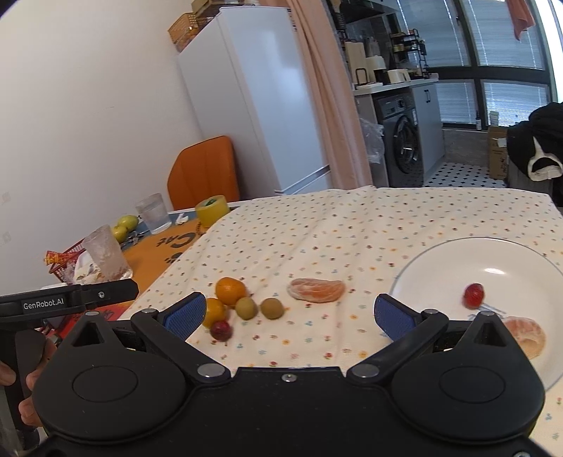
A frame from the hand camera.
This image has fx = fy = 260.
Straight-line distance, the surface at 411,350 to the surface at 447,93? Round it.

292 centimeters

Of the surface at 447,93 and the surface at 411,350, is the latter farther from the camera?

no

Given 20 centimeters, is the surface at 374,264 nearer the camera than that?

no

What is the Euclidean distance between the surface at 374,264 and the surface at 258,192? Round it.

94 centimeters

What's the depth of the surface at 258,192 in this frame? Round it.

121 centimeters

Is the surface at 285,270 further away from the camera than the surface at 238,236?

no

